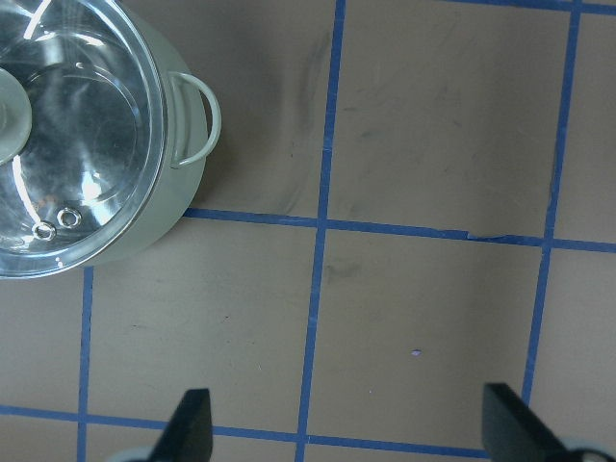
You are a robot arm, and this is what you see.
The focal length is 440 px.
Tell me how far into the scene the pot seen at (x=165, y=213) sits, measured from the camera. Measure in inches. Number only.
15.0
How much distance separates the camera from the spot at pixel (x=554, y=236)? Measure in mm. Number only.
465
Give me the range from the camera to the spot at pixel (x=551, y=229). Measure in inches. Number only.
18.3
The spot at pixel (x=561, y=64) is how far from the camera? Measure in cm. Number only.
44.9
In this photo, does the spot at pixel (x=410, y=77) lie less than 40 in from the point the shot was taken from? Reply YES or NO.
YES
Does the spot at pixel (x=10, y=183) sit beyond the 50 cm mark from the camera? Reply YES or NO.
NO
